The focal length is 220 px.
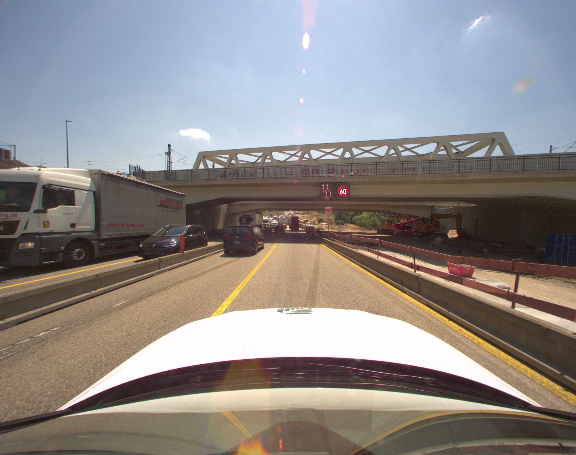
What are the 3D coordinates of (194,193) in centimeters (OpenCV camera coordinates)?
(-1238, -405, 2730)

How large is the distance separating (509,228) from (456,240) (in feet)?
21.5

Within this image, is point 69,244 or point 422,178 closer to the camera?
point 69,244

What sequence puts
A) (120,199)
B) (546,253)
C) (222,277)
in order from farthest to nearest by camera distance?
(546,253) → (120,199) → (222,277)

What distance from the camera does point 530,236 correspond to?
27644 millimetres

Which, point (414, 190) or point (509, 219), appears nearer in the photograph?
point (414, 190)

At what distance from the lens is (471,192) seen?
20153 millimetres

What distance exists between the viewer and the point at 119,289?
5347 mm

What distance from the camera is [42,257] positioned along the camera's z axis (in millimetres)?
7253

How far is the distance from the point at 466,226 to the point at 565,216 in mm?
13696

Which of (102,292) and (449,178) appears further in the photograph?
(449,178)

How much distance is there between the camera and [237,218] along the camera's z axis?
67.9m

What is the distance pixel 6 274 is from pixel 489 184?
101 ft

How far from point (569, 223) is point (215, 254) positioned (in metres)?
36.8

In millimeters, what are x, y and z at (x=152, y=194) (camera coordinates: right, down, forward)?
(-8016, -1824, 12409)

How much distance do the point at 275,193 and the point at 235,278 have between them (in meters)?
19.2

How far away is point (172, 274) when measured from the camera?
703 cm

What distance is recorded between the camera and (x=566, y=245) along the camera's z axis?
17.9 m

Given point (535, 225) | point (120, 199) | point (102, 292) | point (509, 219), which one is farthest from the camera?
point (509, 219)

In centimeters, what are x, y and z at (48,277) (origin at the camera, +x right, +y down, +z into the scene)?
(-742, 155, 656)

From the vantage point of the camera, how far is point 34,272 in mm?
7280

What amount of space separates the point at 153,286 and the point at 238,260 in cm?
432

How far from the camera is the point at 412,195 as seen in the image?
2136 centimetres
